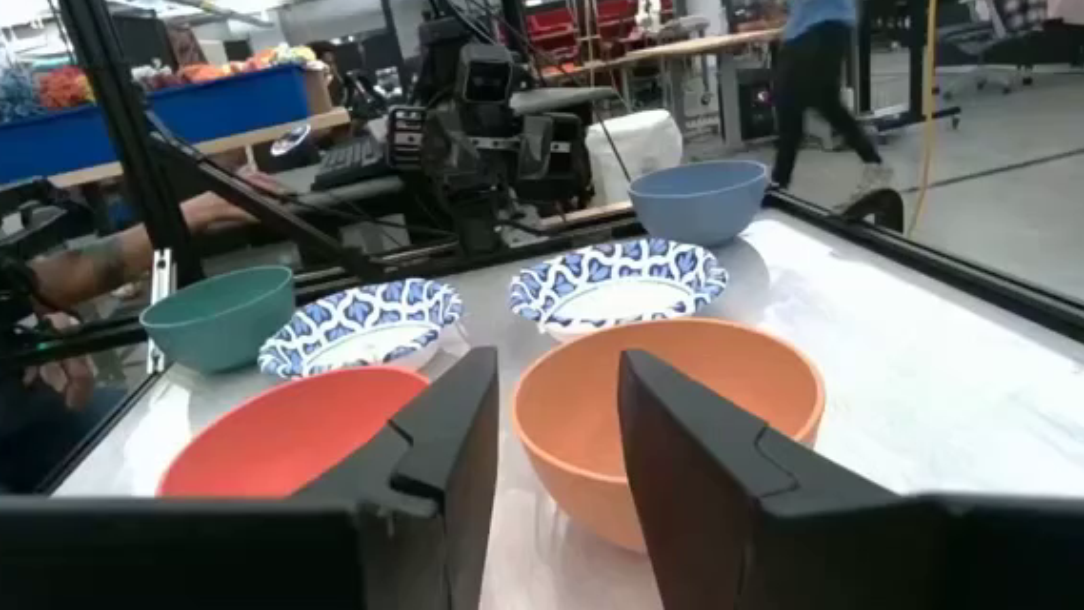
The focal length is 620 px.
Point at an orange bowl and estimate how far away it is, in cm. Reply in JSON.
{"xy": [759, 372], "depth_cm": 32.7}
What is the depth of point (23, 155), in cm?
175.8
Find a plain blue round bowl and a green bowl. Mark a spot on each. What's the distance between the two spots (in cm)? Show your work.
Plain blue round bowl: at (700, 199), depth: about 64.3 cm
Green bowl: at (212, 323), depth: about 58.9 cm
Gap in the image plane: about 50.2 cm
Depth gap = 64.3 - 58.9 = 5.4 cm
Distance = sqrt(gap in the image plane^2 + depth gap^2) = sqrt(50.2^2 + 5.4^2) = 50.5 cm
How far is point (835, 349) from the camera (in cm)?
46.3
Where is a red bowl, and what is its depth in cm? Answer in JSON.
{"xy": [296, 429], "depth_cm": 38.7}
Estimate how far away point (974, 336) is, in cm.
44.0
